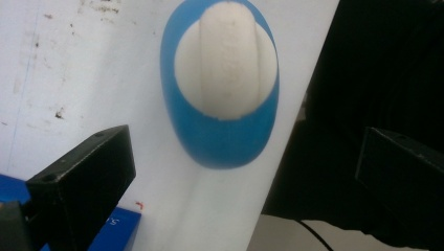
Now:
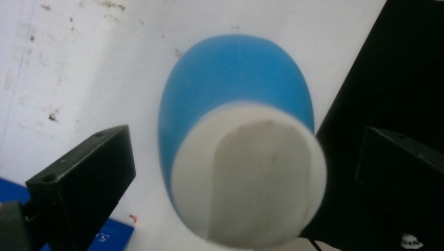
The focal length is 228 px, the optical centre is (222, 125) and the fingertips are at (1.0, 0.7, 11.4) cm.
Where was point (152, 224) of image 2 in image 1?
[159, 210]
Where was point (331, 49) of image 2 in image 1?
[303, 32]
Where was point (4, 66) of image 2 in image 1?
[13, 72]
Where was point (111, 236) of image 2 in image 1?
[121, 221]
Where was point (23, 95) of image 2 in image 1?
[31, 97]
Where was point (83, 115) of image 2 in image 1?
[87, 111]
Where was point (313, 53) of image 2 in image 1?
[287, 37]
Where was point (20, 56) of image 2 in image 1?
[26, 62]
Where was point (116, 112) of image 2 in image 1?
[117, 104]
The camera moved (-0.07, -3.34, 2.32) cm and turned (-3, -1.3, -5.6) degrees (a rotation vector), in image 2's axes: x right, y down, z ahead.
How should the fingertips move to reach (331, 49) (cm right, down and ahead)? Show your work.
Same point in image 1: (303, 32)
Lens distortion: small
Without the rotation = (303, 32) rotated by (3, 1.3, 5.6) degrees = (320, 26)
Shift in y = 26 - 49 = -23 px
Pixels from centre = 26 - 125 = -99 px
Depth = (focal length * move down - pixels from centre * move ahead) / shift = (228 * (-3.34) - (-99) * 2.32) / (-23) = (-761.52 - (-229.68)) / (-23) = -531.84 / (-23) = 23.1 cm
Right of the camera ~ 11.2 cm
Down from the camera ~ -7.8 cm
From the fingertips = (right, down, depth) - fingertips = (11.2, -7.8, 23.1) - (1.0, 0.7, 11.4) = (10.2, -8.5, 11.7) cm
If I closed now, would that point be between the fingertips? no
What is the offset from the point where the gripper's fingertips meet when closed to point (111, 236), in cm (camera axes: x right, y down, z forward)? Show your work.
Same point in image 1: (121, 221)
Lens distortion: small
Without the rotation = (121, 221) rotated by (3, 1.3, 5.6) degrees = (121, 197)
Shift in y = 197 - 236 = -39 px
Pixels from centre = 197 - 125 = 72 px
Depth = (focal length * move down - pixels from centre * move ahead) / shift = (228 * (-3.34) - 72 * 2.32) / (-39) = (-761.52 - 167.04) / (-39) = -928.56 / (-39) = 23.8 cm
Right of the camera ~ -11.7 cm
Down from the camera ~ 11.7 cm
From the fingertips = (right, down, depth) - fingertips = (-11.7, 11.7, 23.8) - (1.0, 0.7, 11.4) = (-12.7, 11.0, 12.4) cm
If I closed now, would that point be between the fingertips? no
